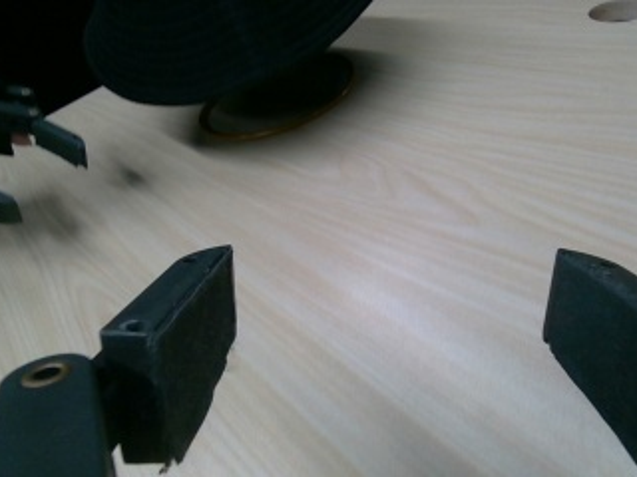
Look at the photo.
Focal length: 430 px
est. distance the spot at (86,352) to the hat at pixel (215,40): 21 cm.
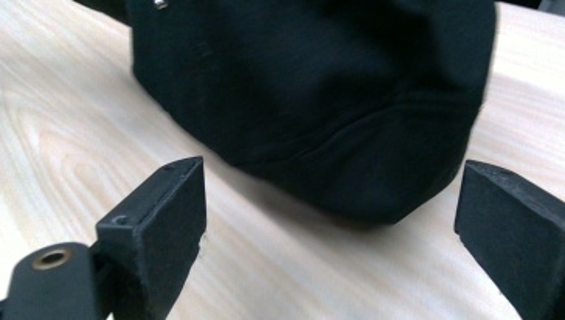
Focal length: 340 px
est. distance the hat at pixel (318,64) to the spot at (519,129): 20 cm.
